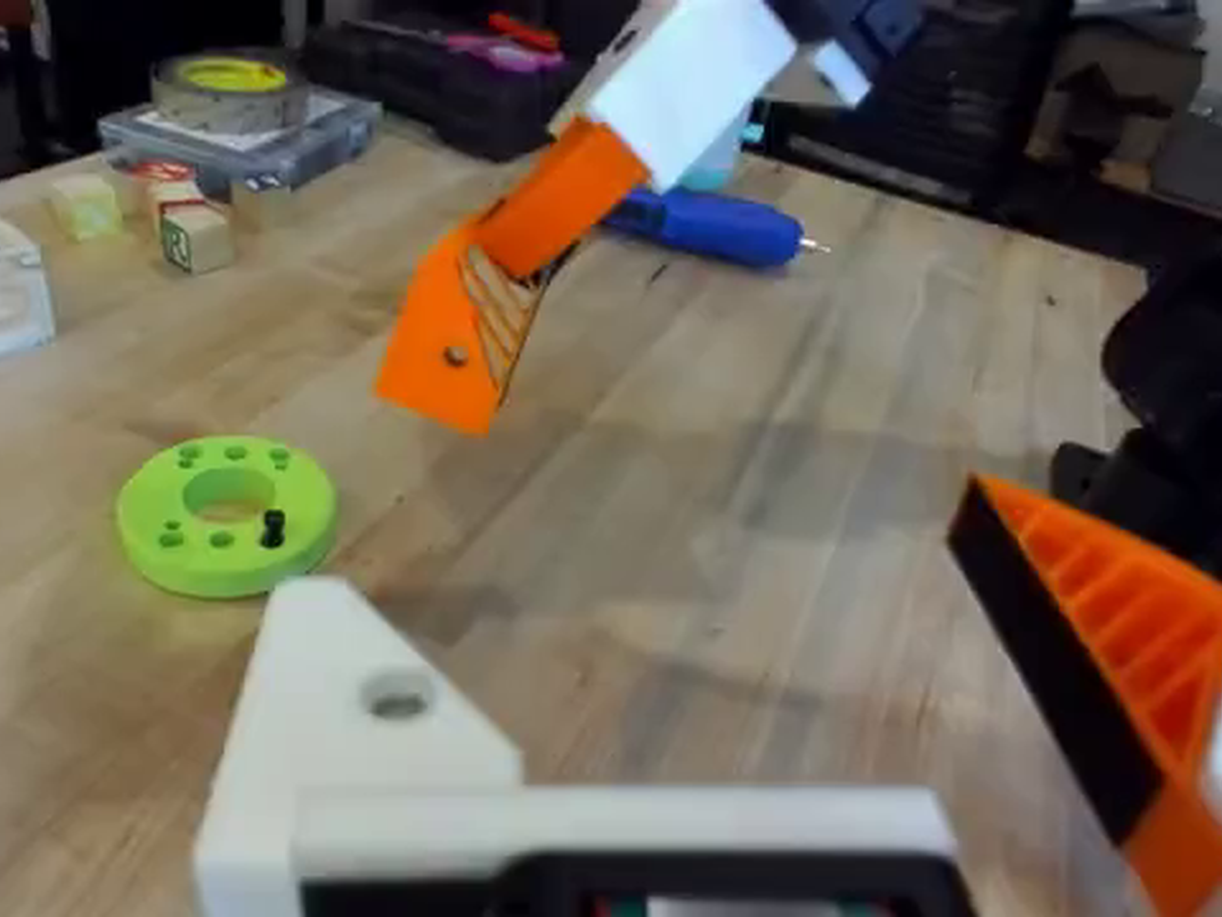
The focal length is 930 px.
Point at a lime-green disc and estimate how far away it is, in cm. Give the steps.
Position in the image: (210, 548)
Endpoints: (118, 517), (334, 517)
Size in pixels = 334 - 118 = 216 px
Real size ≈ 8.6 cm
Distance from the camera = focal length × real size / size in pixels = 930 × 8.6 / 216 = 37.0 cm
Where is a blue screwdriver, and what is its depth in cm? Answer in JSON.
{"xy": [724, 227], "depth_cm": 68.3}
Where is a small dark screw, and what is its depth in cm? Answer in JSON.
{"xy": [271, 538], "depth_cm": 37.2}
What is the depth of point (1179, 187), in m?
1.61
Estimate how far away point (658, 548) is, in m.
0.43
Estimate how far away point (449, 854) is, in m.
0.09
